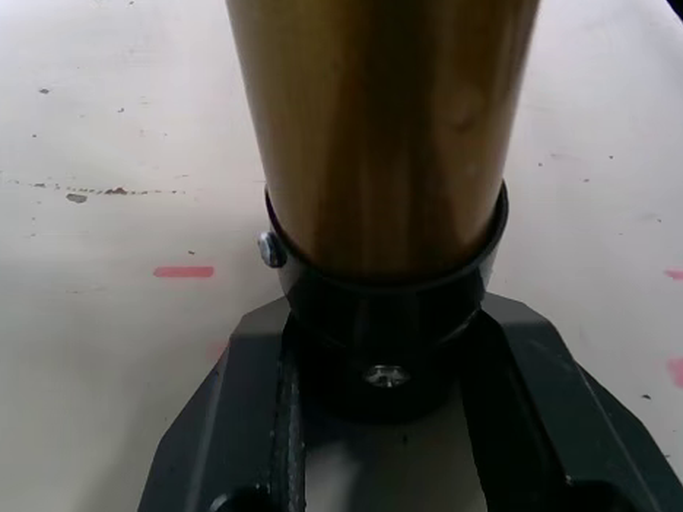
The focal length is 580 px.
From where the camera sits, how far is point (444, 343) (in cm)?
7.5

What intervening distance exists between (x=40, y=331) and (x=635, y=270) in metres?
0.111

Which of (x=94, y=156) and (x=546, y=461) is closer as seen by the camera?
(x=546, y=461)

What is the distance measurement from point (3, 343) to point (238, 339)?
5.1 centimetres

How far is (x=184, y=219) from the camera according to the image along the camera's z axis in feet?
0.385

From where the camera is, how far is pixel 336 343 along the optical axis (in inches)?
2.92

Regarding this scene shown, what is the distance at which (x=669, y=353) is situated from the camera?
0.102m

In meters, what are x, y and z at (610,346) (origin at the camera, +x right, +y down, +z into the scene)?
(0.047, 0.016, 0.103)

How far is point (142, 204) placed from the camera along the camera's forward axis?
0.393ft

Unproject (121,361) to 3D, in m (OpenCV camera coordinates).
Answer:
(-0.037, 0.018, 0.097)

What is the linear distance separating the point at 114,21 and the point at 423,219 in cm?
14.1

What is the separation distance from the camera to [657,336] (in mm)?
104

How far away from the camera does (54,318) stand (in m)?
0.102

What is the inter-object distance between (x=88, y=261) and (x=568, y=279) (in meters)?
0.093

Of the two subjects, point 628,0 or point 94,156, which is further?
point 628,0

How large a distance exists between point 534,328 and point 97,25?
14.8 cm

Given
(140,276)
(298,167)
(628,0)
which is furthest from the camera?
(628,0)

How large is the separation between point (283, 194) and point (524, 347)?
3.5cm

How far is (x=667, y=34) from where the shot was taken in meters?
0.167

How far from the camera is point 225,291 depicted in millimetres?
106

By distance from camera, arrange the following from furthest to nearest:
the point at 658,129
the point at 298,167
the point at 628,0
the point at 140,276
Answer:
the point at 628,0 → the point at 658,129 → the point at 140,276 → the point at 298,167

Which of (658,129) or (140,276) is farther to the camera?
(658,129)

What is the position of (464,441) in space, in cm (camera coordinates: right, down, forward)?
(1.9, 2.9, 9.2)
